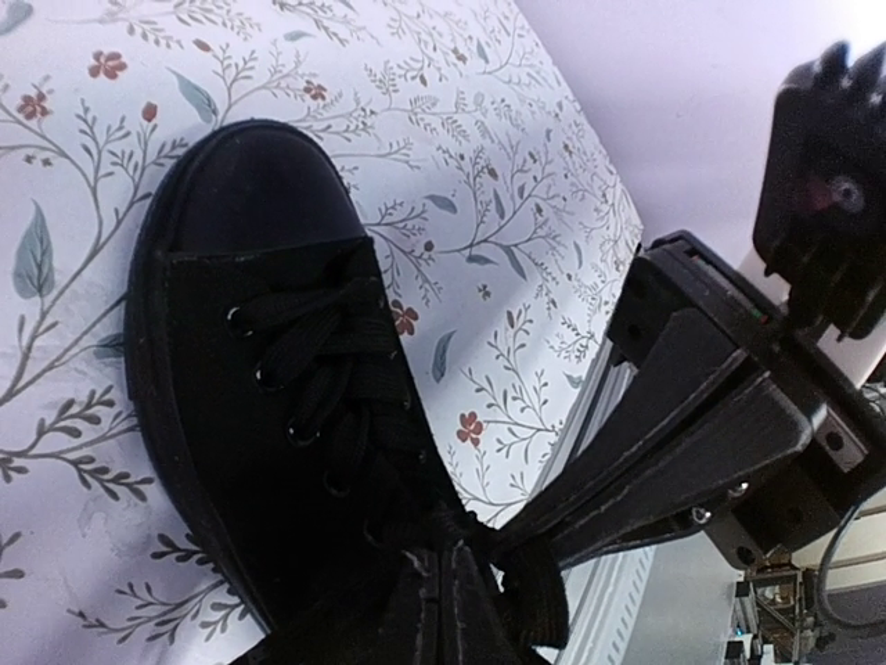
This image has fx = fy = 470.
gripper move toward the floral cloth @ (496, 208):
right: 3.6cm, up: 2.7cm and forward: 24.5cm
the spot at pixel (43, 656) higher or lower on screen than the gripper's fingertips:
lower
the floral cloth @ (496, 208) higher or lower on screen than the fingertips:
higher
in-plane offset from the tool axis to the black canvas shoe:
left: 4.1cm and up: 1.6cm
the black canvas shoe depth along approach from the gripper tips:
3.3cm
